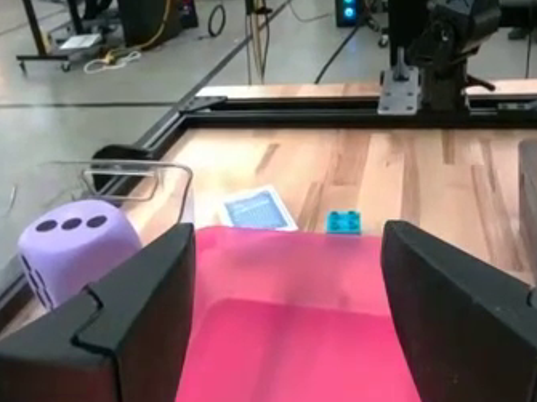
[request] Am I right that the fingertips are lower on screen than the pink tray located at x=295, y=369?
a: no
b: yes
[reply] a
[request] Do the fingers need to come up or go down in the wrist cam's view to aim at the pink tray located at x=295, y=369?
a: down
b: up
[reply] a
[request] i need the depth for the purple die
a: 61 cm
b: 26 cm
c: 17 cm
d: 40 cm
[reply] d
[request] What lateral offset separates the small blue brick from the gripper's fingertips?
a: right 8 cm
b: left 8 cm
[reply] a
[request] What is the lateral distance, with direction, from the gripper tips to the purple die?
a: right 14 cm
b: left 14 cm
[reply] b
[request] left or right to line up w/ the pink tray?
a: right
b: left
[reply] a
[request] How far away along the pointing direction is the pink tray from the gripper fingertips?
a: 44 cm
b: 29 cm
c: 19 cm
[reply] c
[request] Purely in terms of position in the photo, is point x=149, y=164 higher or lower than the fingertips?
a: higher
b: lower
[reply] a
